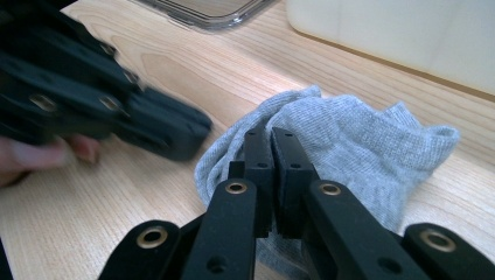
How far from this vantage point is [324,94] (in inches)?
6.06

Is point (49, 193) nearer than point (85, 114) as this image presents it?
No

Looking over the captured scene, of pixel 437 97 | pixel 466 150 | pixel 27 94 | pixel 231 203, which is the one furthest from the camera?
pixel 437 97

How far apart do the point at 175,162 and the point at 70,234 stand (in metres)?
0.063

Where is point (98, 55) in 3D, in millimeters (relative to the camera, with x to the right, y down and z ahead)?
(-74, -42, 126)

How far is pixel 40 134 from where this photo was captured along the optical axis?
9.4 cm

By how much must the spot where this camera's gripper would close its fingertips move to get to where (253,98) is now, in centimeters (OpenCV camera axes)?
(-0.5, -3.3, 5.1)

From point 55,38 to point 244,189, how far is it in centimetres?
11.8

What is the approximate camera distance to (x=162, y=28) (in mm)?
238

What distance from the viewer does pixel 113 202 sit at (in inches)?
5.35

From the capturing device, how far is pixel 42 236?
0.131 m

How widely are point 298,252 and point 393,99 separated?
10.7cm

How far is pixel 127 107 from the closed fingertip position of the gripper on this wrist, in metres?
0.066

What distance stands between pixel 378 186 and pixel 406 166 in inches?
0.50

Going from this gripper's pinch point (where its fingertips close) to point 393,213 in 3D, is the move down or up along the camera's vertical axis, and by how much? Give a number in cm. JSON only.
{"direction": "down", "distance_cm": 1.9}

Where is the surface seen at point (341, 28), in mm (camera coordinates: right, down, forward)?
(60, -71, 162)

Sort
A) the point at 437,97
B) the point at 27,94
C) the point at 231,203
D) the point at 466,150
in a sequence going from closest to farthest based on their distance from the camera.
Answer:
1. the point at 231,203
2. the point at 27,94
3. the point at 466,150
4. the point at 437,97

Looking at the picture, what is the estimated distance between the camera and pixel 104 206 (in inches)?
5.31

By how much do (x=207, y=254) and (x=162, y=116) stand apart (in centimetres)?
8.6

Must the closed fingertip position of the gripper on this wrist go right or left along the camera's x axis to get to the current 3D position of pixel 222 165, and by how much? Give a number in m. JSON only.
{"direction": "left", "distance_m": 0.019}

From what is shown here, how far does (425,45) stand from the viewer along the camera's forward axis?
132 mm

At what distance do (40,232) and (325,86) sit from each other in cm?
18.0

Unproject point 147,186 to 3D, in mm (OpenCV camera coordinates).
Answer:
(-54, 25, 138)

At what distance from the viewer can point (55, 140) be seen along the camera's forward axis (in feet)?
0.342

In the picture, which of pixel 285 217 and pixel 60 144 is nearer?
pixel 285 217

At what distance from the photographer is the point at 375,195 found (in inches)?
3.59
